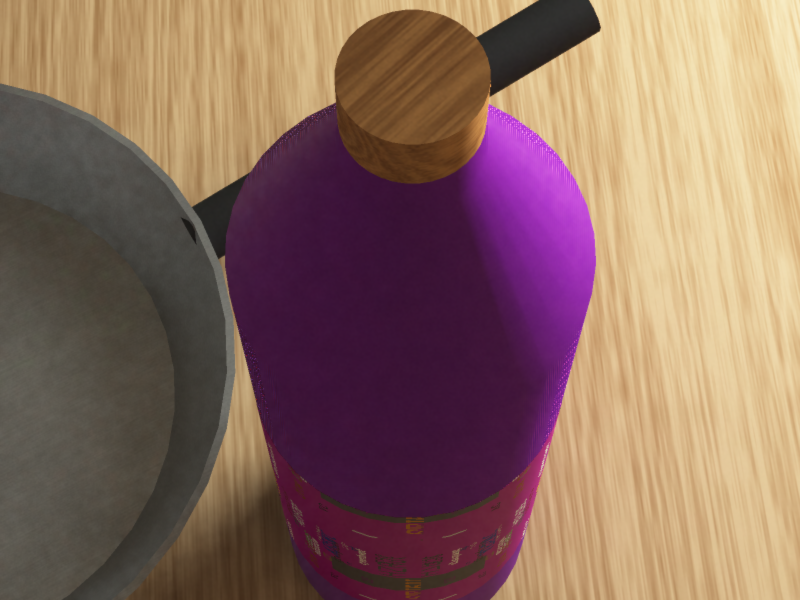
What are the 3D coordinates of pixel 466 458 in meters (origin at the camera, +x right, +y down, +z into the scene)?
(0.016, 0.039, 0.389)

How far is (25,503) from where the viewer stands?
587 millimetres

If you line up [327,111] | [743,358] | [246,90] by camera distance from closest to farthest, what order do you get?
1. [327,111]
2. [743,358]
3. [246,90]

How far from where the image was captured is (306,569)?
0.561 m

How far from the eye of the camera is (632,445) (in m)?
0.600

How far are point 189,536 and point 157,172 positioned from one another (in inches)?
5.36

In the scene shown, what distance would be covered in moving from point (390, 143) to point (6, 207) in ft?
1.218

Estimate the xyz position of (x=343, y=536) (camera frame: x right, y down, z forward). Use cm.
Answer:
(-1.7, 6.9, 46.5)

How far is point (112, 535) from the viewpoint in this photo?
0.582 m

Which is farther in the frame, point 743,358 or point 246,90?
point 246,90

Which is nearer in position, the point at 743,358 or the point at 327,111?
the point at 327,111

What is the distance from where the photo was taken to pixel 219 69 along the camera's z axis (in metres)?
0.665

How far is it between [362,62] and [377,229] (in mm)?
38

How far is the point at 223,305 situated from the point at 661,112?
0.680ft

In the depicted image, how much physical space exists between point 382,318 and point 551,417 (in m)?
0.094

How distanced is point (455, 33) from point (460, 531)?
18.7cm

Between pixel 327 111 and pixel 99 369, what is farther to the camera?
pixel 99 369

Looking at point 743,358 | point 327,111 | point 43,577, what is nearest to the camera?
point 327,111

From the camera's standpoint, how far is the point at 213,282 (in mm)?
580

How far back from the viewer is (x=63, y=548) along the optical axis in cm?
58.0

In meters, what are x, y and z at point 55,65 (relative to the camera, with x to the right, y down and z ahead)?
(-0.145, -0.099, 0.666)

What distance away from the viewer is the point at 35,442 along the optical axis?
59.6cm

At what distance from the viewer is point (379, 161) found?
30.7 cm
